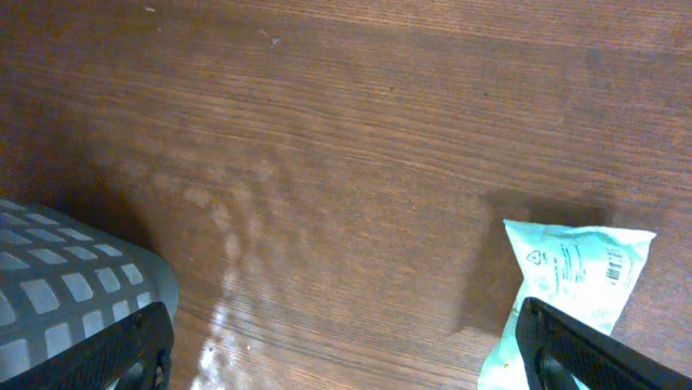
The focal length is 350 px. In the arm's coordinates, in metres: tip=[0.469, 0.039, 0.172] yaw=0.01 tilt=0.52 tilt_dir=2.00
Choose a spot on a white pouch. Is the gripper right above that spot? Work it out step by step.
White pouch: at (582, 263)
Where the gripper would land: (397, 243)
Gap right in the image ≈ 0.113 m
Gap up in the image ≈ -0.004 m
Image right, in the arm's axes = (cos(yaw), sin(yaw)) = (cos(0.01), sin(0.01)) = (1.000, 0.010)
Image up, in the arm's axes = (-sin(yaw), cos(yaw)) = (-0.010, 1.000)
Move = gap right · image right + gap up · image up = 0.113 · (1.000, 0.010) + (-0.004) · (-0.010, 1.000) = (0.113, -0.003) m
Target = tip + move = (0.469, 0.039) + (0.113, -0.003) = (0.582, 0.036) m
Length of the move = √(0.113² + (-0.003)²) = 0.113 m
Lined up (within 0.02 m)? 0.113 ≥ 0.02, so no
